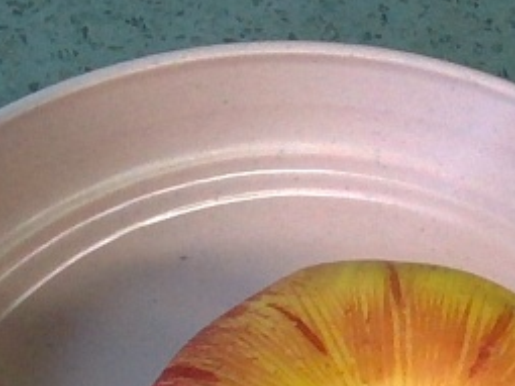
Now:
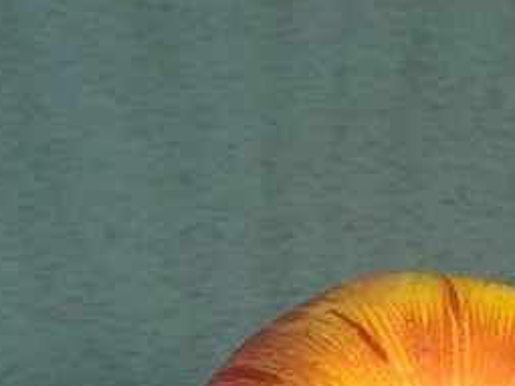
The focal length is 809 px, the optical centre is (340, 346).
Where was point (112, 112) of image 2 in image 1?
out of view
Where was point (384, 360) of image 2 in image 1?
moved
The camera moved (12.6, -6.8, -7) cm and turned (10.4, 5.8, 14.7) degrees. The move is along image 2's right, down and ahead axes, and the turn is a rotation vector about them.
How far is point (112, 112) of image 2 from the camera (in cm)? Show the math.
In image 1: out of view, so can't triangulate
Estimated depth ≈ 39.1 cm
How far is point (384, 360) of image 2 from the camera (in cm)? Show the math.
In image 1: it moved, so can't triangulate
Estimated depth ≈ 9.1 cm
